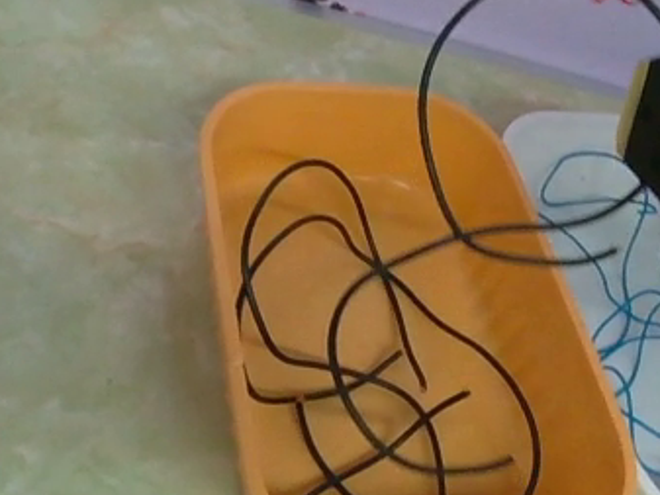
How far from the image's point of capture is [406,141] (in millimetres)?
428

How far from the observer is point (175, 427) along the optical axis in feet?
1.11

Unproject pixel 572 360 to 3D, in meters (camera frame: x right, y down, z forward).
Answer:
(0.109, 0.051, 0.349)

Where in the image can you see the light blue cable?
(657, 331)

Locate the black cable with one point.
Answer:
(367, 376)

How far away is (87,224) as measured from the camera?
38.4cm

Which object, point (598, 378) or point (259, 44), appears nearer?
point (598, 378)

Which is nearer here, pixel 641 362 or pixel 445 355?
pixel 445 355

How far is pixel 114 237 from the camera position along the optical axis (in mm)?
384

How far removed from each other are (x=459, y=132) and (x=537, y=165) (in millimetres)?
75

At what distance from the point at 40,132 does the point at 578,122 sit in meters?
0.30

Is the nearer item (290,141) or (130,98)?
(290,141)

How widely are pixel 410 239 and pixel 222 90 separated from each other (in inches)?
5.79

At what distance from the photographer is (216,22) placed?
0.50 m

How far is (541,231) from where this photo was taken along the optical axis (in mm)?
377

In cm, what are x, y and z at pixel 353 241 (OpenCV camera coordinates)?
(1.3, -0.3, 42.1)

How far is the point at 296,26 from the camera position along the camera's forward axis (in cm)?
52.2

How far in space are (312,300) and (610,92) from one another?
351mm

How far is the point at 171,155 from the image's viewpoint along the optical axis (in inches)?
16.73
